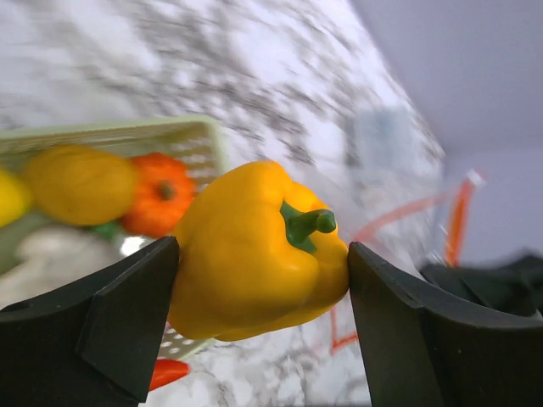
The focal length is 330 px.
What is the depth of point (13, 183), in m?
0.24
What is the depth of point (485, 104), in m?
0.78
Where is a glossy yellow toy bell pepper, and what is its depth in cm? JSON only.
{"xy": [263, 263], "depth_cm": 11.0}
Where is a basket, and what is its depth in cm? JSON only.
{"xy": [189, 137], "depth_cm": 32.3}
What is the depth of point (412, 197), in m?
0.84
